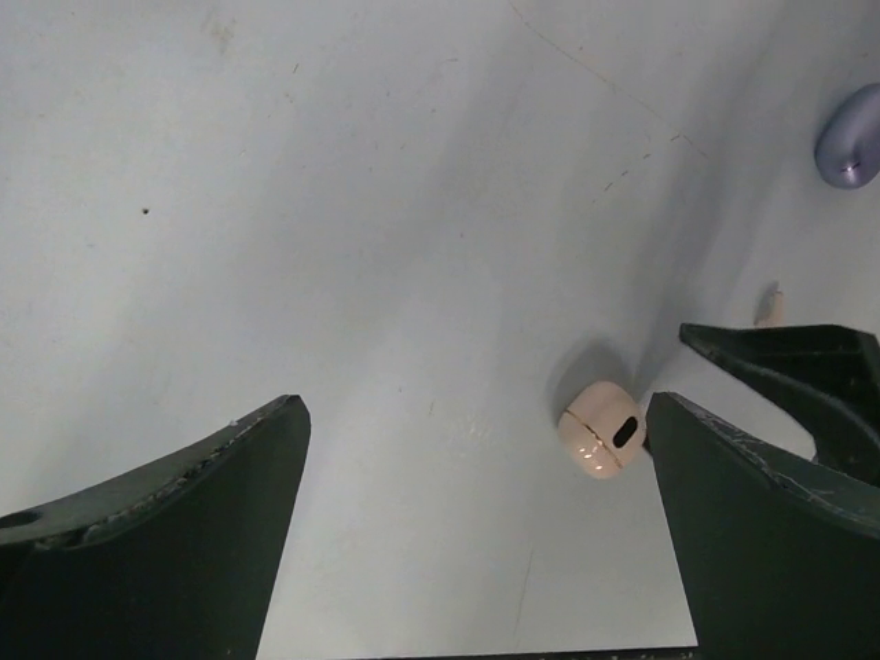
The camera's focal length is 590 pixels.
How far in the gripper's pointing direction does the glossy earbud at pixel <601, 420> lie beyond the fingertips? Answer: Approx. 3.1 in.
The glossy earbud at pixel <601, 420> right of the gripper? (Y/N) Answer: Y.
